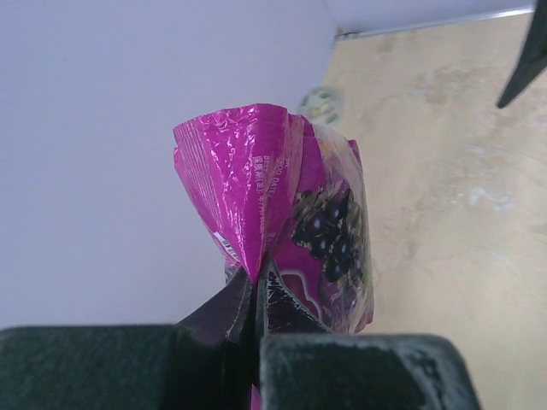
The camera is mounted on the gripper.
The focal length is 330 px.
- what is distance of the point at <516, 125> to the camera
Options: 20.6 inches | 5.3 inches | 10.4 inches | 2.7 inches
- 20.6 inches
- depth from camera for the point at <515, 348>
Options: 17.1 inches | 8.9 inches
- 17.1 inches
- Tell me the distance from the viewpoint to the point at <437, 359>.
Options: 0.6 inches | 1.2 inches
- 1.2 inches
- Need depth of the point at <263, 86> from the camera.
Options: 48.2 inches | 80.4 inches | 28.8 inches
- 28.8 inches
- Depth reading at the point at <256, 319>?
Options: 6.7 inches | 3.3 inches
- 3.3 inches
